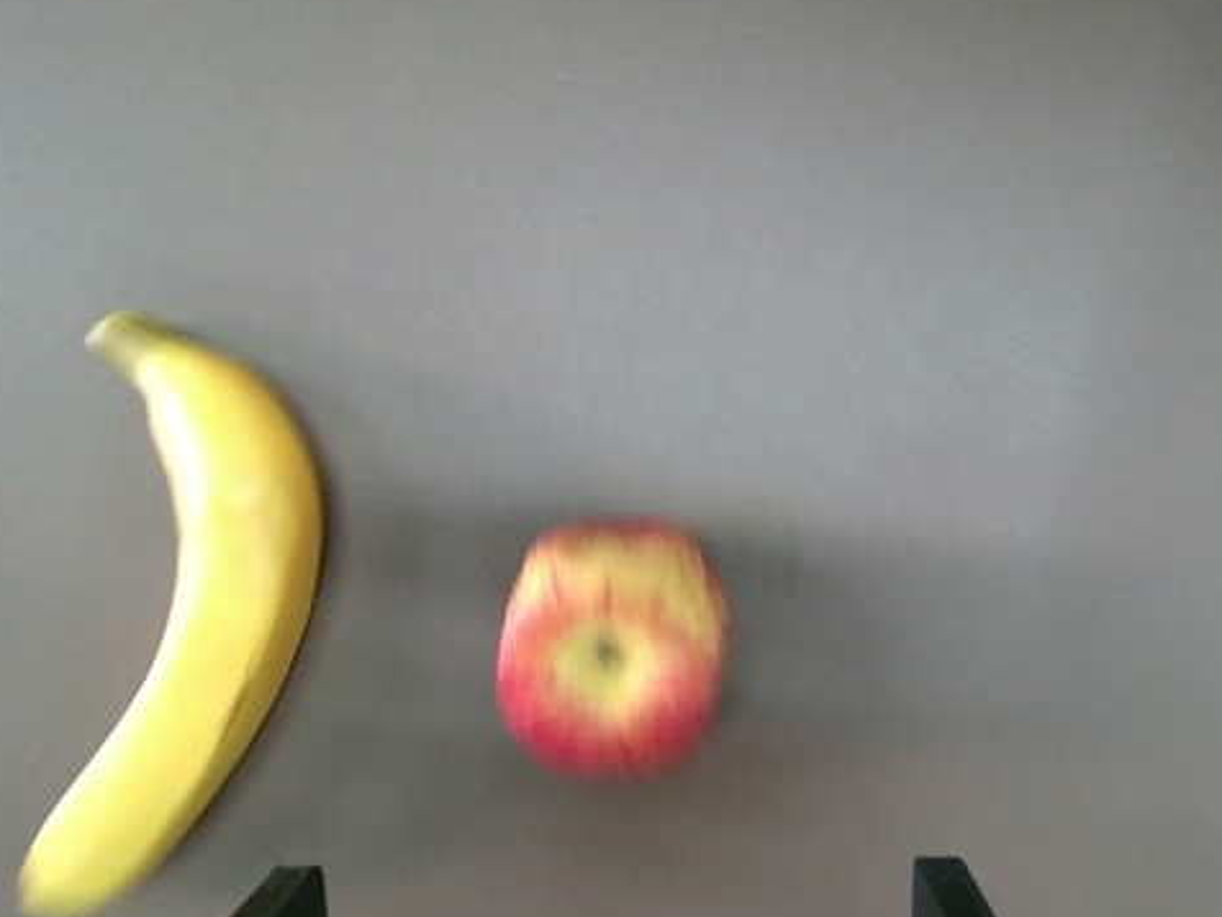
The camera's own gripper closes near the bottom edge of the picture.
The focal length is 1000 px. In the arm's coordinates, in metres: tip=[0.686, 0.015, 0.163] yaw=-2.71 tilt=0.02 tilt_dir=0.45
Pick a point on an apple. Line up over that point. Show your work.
Apple: pixel (614, 617)
Where the gripper would land: (662, 687)
Gap right in the image: about -0.013 m
Gap up in the image: about 0.020 m
Image right, in the arm's axes = (cos(yaw), sin(yaw)) = (cos(-2.71), sin(-2.71)) = (-0.908, -0.418)
Image up, in the arm's axes = (-sin(yaw), cos(yaw)) = (0.418, -0.908)
Move = gap right * image right + gap up * image up = -0.013 * (-0.908, -0.418) + 0.020 * (0.418, -0.908) = (0.020, -0.013) m
Target = tip + move = (0.686, 0.015) + (0.020, -0.013) = (0.706, 0.002) m
Length of the move = sqrt(0.020^2 + (-0.013)^2) = 0.024 m
Already lined up (within 0.02 m)? 0.024 >= 0.02, so no
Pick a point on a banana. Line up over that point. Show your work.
Banana: pixel (232, 450)
Where the gripper would land: (662, 687)
Gap right in the image: about -0.130 m
Gap up in the image: about 0.069 m
Image right, in the arm's axes = (cos(yaw), sin(yaw)) = (cos(-2.71), sin(-2.71)) = (-0.908, -0.418)
Image up, in the arm's axes = (-sin(yaw), cos(yaw)) = (0.418, -0.908)
Move = gap right * image right + gap up * image up = -0.130 * (-0.908, -0.418) + 0.069 * (0.418, -0.908) = (0.147, -0.008) m
Target = tip + move = (0.686, 0.015) + (0.147, -0.008) = (0.833, 0.007) m
Length of the move = sqrt(0.147^2 + (-0.008)^2) = 0.147 m
Already lined up (within 0.02 m)? 0.147 >= 0.02, so no
